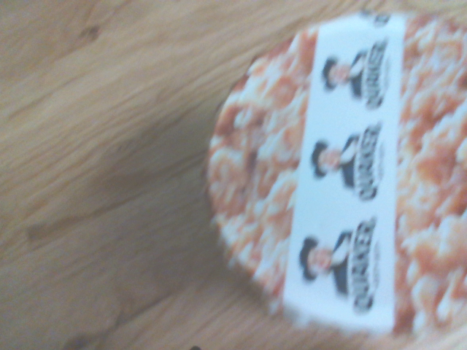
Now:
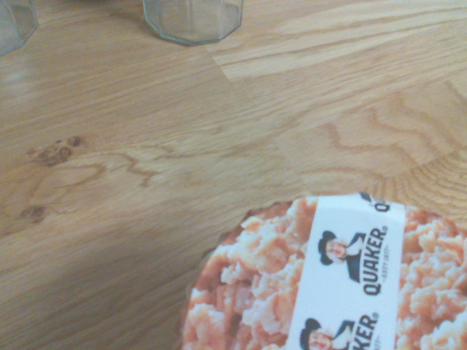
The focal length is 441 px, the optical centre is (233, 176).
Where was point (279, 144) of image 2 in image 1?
out of view
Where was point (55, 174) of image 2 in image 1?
[102, 1]
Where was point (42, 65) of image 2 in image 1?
out of view
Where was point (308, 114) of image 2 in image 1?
out of view
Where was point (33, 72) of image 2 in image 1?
out of view
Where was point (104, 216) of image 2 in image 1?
[148, 30]
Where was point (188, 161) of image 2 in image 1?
out of view
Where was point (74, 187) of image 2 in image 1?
[119, 9]
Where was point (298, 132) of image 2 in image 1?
out of view
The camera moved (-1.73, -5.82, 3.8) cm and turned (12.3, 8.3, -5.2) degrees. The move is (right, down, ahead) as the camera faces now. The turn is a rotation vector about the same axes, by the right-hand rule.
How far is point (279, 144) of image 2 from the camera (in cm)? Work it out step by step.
Match in image 1: out of view, so can't triangulate
Depth by eye ~ 28.0 cm
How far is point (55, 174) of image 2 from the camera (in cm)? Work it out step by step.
Match in image 1: (102, 1)
Lens distortion: small
Corrected for the turn = (102, 1) rotated by (-12.3, -8.3, 5.2) degrees = (52, 84)
Shift in y = 84 - 174 = -90 px
Pixels from centre = 84 - 176 = -92 px
Depth = (focal length * move down - pixels from centre * move ahead) / shift = (441 * (-5.82) - (-92) * 3.8) / (-90) = (-2566.62 - (-349.6)) / (-90) = -2217.02 / (-90) = 24.6 cm
